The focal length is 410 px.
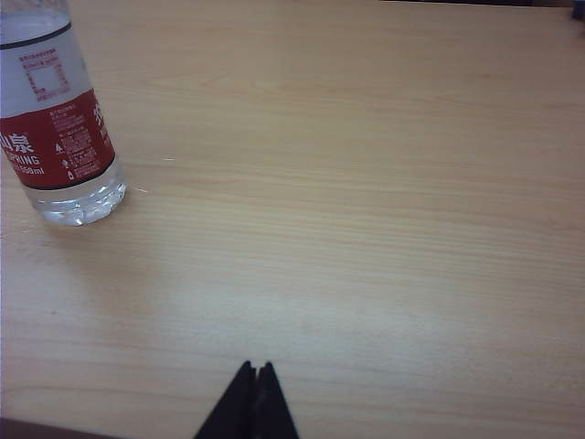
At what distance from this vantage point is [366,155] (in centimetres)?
38.1

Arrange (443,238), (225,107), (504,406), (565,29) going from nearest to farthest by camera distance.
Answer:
(504,406), (443,238), (225,107), (565,29)

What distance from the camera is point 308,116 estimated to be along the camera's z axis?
43.9 cm

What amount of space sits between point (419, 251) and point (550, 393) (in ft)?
0.359

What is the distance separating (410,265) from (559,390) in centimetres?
10.3

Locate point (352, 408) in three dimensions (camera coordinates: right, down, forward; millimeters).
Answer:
(26, 92, 201)

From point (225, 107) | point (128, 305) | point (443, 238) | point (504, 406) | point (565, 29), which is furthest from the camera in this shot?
point (565, 29)

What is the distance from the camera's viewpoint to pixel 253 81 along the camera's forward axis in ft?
1.671

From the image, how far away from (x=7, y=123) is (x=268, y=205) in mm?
172

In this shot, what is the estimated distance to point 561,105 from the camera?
0.468m

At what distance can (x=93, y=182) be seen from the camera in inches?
11.25

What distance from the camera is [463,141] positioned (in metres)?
0.404

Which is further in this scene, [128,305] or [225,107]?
[225,107]

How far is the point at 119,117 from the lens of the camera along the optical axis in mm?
431

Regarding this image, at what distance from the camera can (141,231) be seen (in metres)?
0.297

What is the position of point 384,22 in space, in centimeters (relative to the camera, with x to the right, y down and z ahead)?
(14.6, -33.1, 70.7)

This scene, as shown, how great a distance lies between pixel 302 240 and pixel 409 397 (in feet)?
0.405

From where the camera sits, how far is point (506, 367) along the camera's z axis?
8.66 inches

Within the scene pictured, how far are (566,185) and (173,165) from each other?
0.335m

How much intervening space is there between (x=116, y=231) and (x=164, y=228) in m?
0.033

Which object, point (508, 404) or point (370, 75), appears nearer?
point (508, 404)

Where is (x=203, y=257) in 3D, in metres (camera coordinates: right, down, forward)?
(-0.063, 0.026, 0.277)
